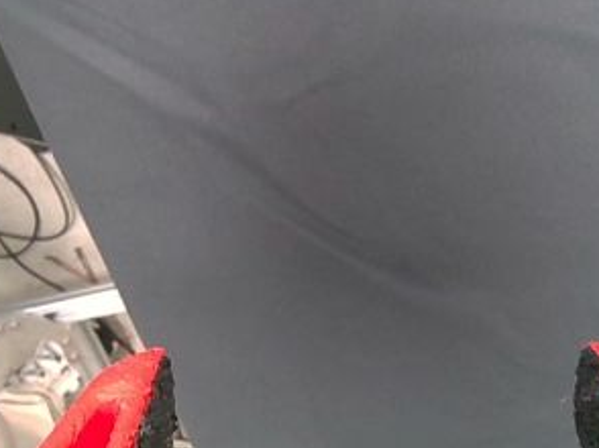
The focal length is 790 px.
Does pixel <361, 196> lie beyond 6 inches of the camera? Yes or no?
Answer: Yes.
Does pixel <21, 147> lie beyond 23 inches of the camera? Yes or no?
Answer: Yes.
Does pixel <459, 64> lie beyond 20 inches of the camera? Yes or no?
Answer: No.
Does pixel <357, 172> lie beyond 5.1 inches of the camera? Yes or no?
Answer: Yes.
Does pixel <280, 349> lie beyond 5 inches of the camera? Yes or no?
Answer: Yes.
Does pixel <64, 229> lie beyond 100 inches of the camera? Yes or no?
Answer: No.
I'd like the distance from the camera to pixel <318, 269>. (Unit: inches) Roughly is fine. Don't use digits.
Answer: Eleven inches.
